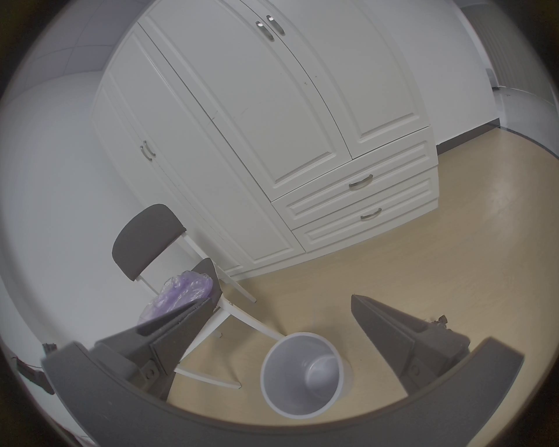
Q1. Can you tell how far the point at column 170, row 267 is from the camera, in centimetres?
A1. about 103.4 cm

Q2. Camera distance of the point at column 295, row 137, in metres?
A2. about 0.524 m

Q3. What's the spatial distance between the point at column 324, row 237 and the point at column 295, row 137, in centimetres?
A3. about 50.5 cm

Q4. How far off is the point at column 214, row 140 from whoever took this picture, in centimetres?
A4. about 55.7 cm

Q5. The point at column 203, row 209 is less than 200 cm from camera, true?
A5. yes

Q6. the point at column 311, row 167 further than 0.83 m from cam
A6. no

